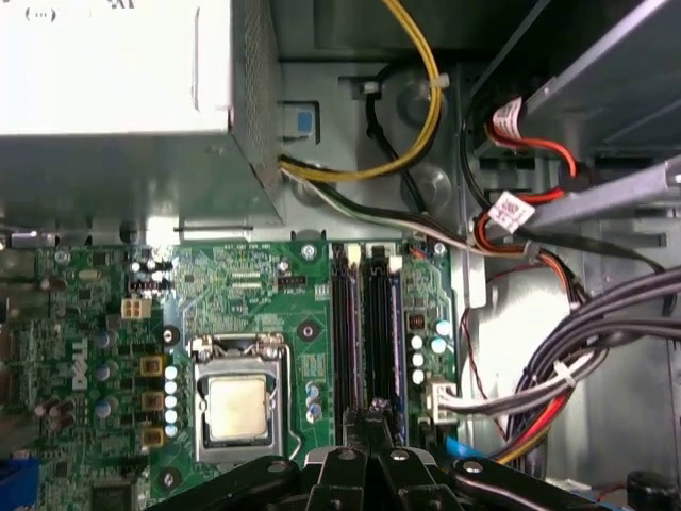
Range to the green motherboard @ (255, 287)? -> That's 231 mm.
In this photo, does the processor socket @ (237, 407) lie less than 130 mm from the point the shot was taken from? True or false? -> False.
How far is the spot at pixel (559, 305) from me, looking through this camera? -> 256 mm, roughly.
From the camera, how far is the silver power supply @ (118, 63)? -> Somewhere near 91 mm.
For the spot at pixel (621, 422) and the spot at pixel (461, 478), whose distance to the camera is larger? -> I think the spot at pixel (621, 422).
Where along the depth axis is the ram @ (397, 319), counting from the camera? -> 218 mm, roughly.
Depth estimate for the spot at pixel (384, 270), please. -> That's 224 mm.
